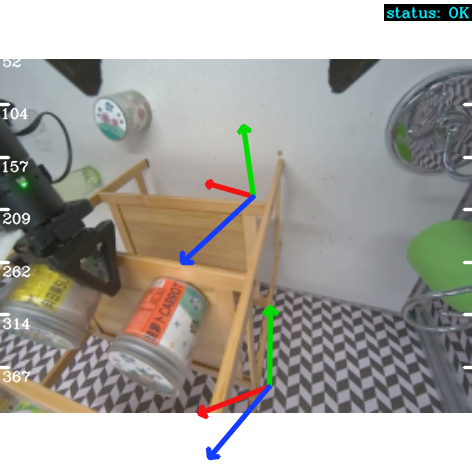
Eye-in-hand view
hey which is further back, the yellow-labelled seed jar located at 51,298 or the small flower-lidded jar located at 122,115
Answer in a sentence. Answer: The small flower-lidded jar is more distant.
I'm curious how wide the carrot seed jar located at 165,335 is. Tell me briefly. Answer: Looks like 3 in.
